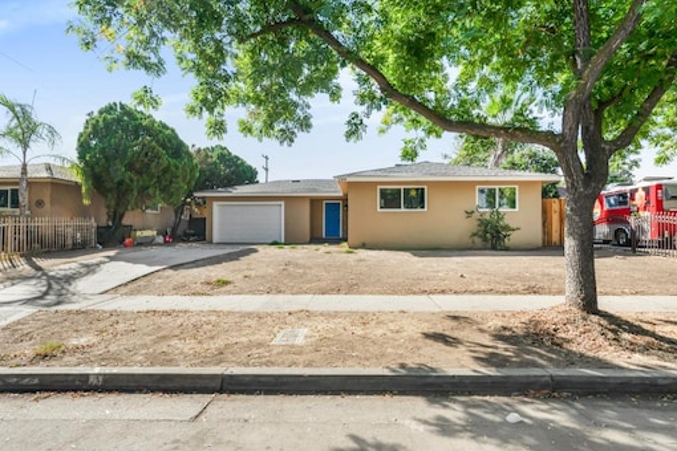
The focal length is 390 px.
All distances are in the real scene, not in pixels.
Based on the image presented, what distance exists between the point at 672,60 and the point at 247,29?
20.2 ft

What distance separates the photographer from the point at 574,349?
14.7 ft

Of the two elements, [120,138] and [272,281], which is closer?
[272,281]

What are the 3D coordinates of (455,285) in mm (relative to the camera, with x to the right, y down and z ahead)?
(2493, 1280, 8254)

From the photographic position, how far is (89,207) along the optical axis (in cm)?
2018

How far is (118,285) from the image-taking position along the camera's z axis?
8510 mm

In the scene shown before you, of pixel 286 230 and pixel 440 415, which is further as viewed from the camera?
pixel 286 230

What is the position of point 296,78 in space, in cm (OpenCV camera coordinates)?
(-71, -252, 680)

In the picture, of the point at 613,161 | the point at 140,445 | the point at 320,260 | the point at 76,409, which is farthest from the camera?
the point at 320,260

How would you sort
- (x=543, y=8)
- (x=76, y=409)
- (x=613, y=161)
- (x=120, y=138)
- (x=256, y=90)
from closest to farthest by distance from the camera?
1. (x=76, y=409)
2. (x=543, y=8)
3. (x=256, y=90)
4. (x=613, y=161)
5. (x=120, y=138)

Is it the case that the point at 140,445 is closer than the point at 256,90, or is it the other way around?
the point at 140,445

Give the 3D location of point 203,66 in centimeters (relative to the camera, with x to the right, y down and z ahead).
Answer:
(-236, -278, 699)

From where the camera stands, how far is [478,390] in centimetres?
373

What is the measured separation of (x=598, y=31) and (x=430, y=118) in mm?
2803

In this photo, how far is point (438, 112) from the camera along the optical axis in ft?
21.0

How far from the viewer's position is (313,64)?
21.8ft

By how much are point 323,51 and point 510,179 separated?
441 inches

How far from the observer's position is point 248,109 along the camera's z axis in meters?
8.12

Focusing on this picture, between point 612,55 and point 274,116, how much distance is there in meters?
5.49

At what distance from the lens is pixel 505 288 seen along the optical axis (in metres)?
7.94

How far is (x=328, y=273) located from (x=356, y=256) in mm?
3228

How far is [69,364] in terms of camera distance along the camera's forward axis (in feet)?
13.9

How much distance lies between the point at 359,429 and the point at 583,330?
3.49 meters
